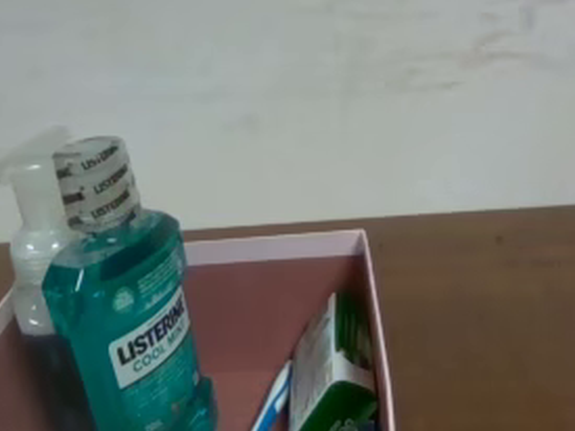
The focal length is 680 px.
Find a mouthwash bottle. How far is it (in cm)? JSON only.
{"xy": [118, 270], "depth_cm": 28.8}
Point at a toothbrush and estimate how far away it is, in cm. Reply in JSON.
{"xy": [277, 406], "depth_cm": 39.0}
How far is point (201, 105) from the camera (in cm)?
59.5
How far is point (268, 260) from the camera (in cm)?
39.0
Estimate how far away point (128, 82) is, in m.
0.593
